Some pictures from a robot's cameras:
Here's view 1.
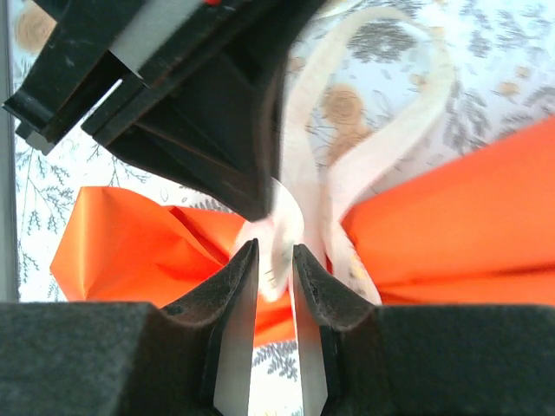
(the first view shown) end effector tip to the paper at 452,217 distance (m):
0.098
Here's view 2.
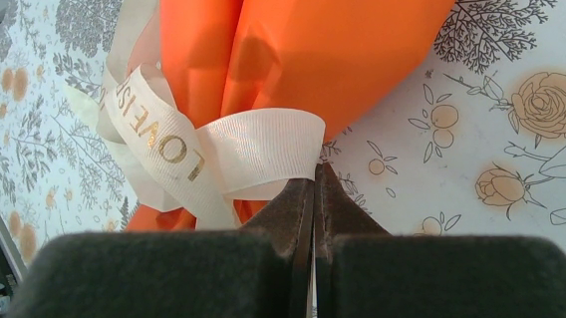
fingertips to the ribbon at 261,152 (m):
0.028
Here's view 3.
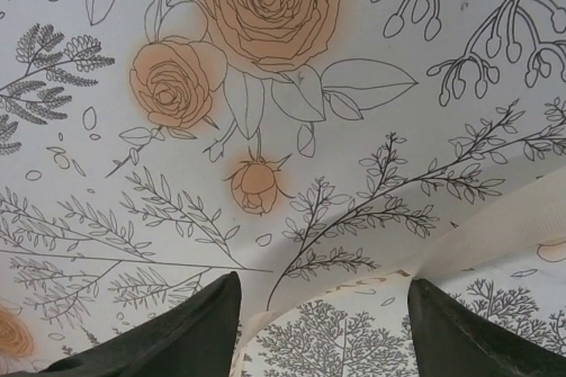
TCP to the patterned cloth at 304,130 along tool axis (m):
0.025
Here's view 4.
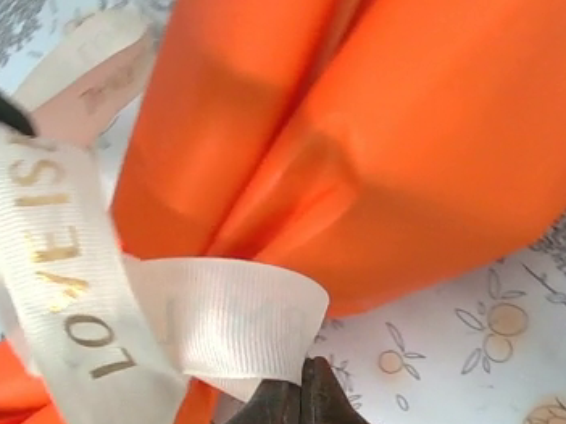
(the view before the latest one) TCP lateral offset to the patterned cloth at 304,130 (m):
left: 0.006
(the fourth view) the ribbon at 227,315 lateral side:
left
